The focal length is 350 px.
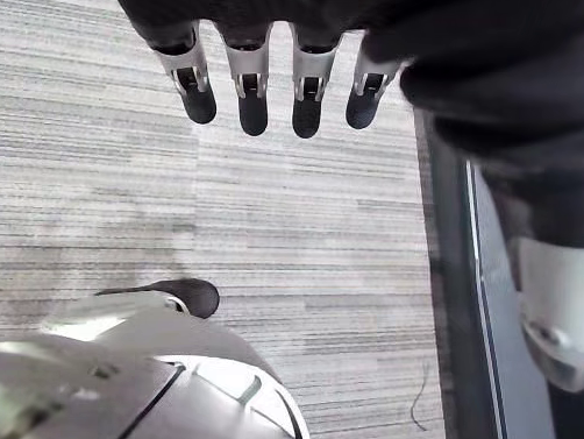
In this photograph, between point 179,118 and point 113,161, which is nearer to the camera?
point 113,161

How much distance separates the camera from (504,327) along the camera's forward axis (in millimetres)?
555

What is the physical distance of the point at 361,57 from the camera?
123 mm

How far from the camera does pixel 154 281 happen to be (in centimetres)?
56.7

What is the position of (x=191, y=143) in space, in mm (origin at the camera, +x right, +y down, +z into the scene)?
(-177, -133, 620)

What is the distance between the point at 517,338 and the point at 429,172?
1.140ft

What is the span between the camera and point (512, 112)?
2.41 inches

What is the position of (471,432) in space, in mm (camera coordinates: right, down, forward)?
(299, 353, 593)

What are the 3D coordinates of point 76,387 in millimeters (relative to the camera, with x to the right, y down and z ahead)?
(-75, 58, 124)

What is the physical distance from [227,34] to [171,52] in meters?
0.02

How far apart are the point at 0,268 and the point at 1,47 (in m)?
0.35

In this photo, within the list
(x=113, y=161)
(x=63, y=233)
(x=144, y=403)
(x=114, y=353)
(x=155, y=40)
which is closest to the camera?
(x=155, y=40)

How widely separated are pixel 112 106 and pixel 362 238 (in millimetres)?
499

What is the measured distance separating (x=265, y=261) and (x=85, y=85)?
0.42 m

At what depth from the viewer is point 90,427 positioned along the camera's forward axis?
112mm

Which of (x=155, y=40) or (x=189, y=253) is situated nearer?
(x=155, y=40)

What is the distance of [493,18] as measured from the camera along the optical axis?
2.12 inches

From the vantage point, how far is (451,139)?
79mm

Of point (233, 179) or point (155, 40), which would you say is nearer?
point (155, 40)

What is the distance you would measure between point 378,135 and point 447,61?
700 millimetres

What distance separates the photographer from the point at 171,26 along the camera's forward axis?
90 millimetres

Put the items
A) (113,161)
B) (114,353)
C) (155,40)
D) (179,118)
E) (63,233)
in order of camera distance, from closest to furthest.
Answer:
(155,40) < (114,353) < (63,233) < (113,161) < (179,118)

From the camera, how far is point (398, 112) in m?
0.76
